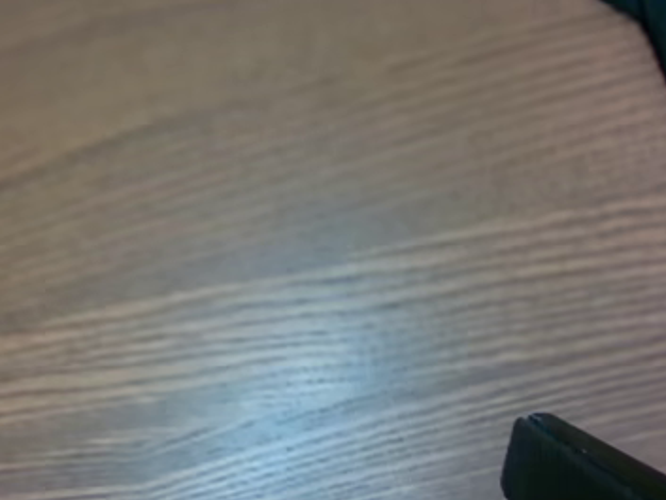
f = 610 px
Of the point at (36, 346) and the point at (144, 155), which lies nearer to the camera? point at (36, 346)
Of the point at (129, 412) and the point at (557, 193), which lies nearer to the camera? point at (129, 412)
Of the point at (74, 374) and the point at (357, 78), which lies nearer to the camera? point at (74, 374)
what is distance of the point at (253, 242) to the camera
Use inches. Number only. 13.3
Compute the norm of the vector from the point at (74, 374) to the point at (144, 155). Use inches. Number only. 5.4
